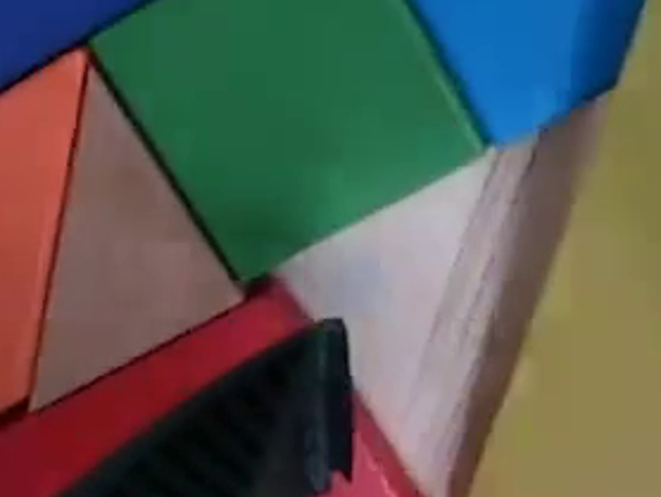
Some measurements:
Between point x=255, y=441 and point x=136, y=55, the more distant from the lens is point x=136, y=55.
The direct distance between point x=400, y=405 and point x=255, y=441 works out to 5 centimetres.
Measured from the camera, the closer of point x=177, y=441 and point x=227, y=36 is point x=177, y=441.
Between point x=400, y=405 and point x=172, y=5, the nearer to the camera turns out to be point x=172, y=5.
